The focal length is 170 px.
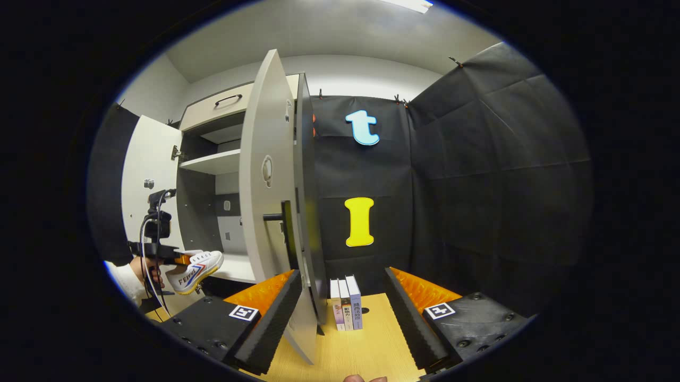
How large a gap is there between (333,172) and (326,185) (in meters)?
0.098

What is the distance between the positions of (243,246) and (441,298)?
830mm

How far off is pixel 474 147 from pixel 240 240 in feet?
3.913

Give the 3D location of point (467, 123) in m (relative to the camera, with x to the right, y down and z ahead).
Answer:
(0.603, -0.388, 0.581)

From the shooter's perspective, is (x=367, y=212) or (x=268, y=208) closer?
(x=268, y=208)

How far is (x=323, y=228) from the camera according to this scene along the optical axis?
967mm

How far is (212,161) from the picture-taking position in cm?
45.8

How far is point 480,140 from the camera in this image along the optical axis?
0.525 metres

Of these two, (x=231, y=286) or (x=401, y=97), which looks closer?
(x=231, y=286)

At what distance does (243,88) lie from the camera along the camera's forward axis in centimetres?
42.4

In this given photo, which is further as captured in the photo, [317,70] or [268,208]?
[317,70]

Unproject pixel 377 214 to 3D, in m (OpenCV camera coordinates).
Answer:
(0.225, 0.131, 1.022)

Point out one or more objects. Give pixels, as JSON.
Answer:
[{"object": "yellow floor", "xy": [360, 350]}, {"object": "shoe", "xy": [194, 271]}]

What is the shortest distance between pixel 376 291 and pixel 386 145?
113.6cm

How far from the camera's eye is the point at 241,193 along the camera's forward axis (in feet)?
0.553

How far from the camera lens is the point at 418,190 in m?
1.028

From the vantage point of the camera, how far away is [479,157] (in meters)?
0.544

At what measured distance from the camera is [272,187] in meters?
0.250
